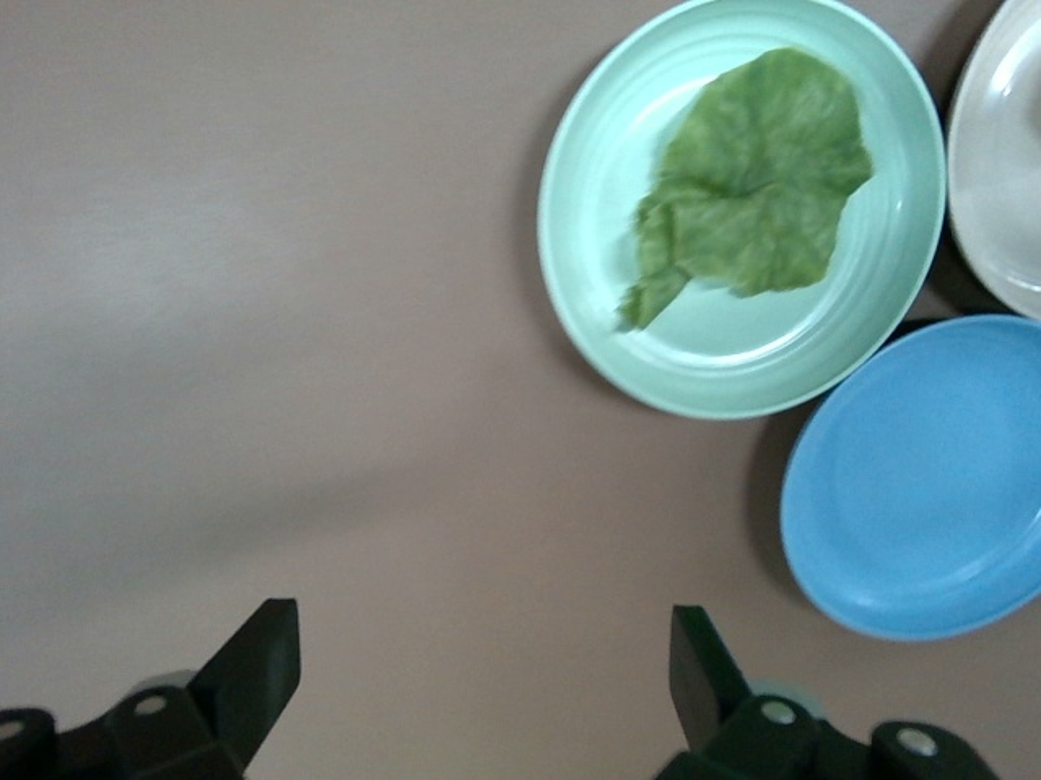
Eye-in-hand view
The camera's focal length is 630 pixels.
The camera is 332 mm above the tabletop.
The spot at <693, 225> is 23 mm above the tabletop.
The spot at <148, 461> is 0 mm above the tabletop.
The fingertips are 191 mm off the tabletop.
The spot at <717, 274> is 20 mm above the tabletop.
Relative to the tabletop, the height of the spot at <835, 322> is 17 mm.
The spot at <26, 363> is 0 mm above the tabletop.
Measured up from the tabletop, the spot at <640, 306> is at 18 mm.
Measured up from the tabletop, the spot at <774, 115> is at 18 mm.
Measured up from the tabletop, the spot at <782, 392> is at 26 mm.
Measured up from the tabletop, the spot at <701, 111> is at 16 mm.
